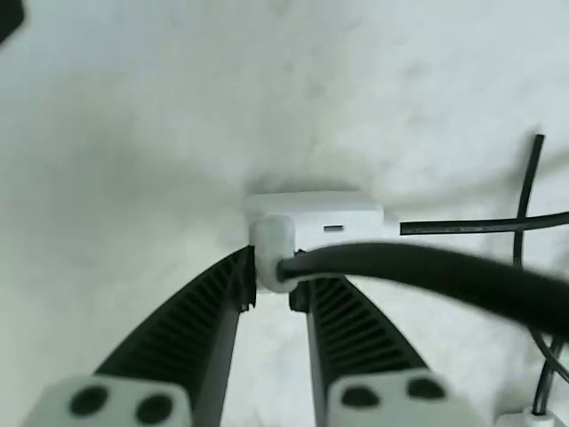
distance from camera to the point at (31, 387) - 18 centimeters
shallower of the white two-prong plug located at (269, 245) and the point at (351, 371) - The point at (351, 371)
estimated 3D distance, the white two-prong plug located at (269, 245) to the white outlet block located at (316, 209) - 3 centimeters
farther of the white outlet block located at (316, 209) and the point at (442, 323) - The point at (442, 323)
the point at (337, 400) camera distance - 7 centimeters
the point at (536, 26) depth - 14 centimeters
